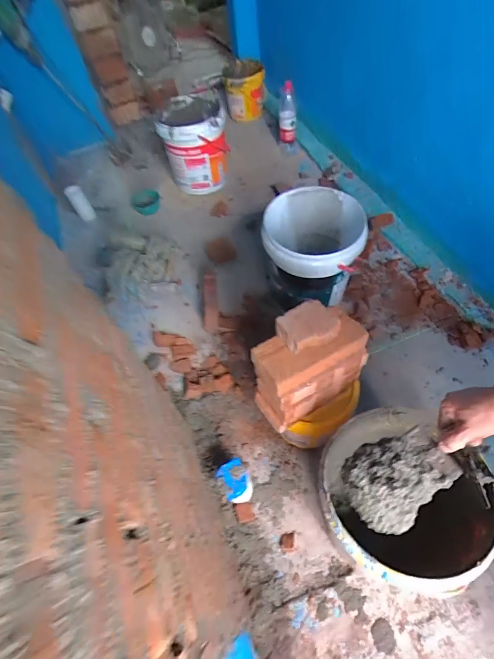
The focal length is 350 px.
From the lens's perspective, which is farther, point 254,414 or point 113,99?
point 113,99

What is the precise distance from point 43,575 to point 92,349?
285 millimetres

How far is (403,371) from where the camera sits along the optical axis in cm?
119.2

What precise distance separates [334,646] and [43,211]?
76.13 inches

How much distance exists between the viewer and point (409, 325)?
1252mm

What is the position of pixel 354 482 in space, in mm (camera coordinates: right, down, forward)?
(172, 245, 561)

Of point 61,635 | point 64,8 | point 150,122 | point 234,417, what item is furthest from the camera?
point 150,122

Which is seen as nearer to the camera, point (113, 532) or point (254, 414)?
point (113, 532)

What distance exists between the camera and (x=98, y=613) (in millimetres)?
247

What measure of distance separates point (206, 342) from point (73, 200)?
0.910m

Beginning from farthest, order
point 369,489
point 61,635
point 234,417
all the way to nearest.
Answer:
point 234,417 > point 369,489 > point 61,635

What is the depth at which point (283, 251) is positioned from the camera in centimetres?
97.4

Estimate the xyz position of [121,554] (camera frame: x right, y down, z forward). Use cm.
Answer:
(-11.3, 20.4, 31.8)

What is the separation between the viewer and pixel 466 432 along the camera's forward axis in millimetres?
523

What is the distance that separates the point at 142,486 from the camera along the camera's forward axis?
442 millimetres

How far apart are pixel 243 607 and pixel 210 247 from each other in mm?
1107

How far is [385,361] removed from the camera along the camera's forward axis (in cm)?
121.6

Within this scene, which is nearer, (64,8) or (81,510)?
(81,510)

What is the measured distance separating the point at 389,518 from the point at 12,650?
1.646 feet

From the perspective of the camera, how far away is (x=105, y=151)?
5.754 feet

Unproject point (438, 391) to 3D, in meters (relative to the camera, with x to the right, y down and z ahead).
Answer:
(0.609, 0.197, 1.115)

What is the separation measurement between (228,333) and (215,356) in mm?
98

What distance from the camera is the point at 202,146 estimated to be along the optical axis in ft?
5.021
